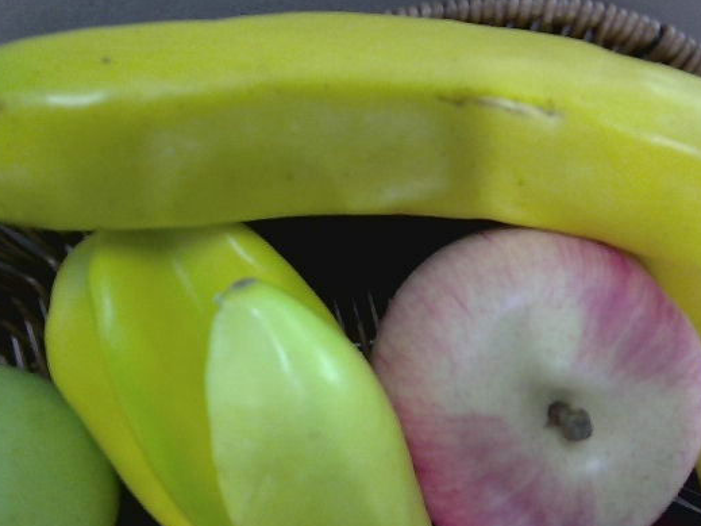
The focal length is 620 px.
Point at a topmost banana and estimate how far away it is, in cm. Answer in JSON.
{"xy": [188, 123], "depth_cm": 11.2}
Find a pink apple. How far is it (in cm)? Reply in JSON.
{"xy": [539, 367], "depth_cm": 13.3}
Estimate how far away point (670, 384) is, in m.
0.136
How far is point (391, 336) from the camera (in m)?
0.143
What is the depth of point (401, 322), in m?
0.142
